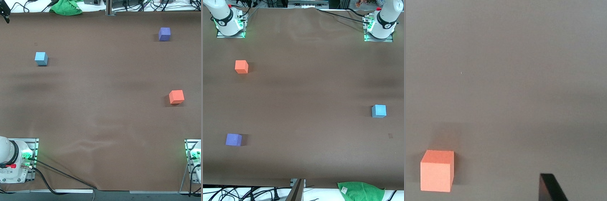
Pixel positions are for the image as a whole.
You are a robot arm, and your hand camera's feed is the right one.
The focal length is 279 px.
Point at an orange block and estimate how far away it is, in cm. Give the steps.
Position in the image: (437, 171)
Edges: (437, 150), (437, 192)
Span in the image = 192 - 150 = 42 px
Physical span ≈ 8.3 cm
Depth = focal length × physical span / span in the image = 279 × 8.3 / 42 = 55.1 cm
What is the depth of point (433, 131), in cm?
59.4
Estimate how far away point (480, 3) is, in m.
0.538
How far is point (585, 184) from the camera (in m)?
0.607
